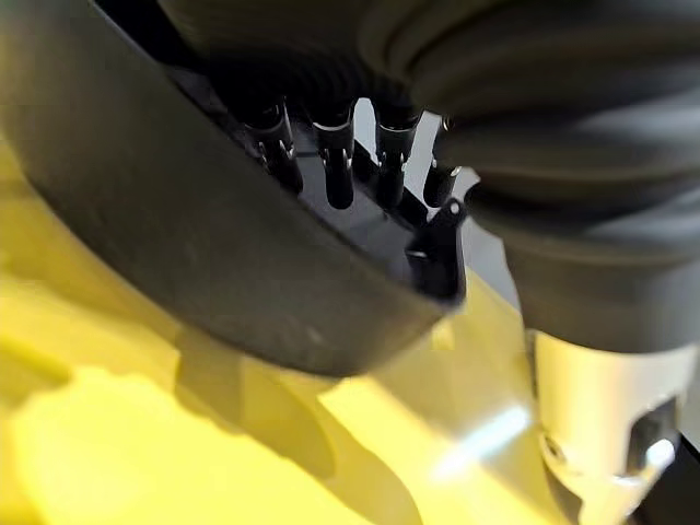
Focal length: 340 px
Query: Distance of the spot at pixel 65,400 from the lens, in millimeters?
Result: About 89mm from the camera.
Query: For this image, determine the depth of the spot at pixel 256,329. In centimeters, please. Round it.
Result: It's roughly 12cm from the lens.
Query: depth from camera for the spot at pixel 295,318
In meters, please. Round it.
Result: About 0.11m from the camera.
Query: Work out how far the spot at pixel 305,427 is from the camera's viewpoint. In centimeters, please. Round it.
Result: 13cm, roughly.
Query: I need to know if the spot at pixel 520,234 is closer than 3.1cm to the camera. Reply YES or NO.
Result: NO
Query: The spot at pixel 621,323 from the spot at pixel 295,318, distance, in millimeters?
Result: Approximately 83mm.
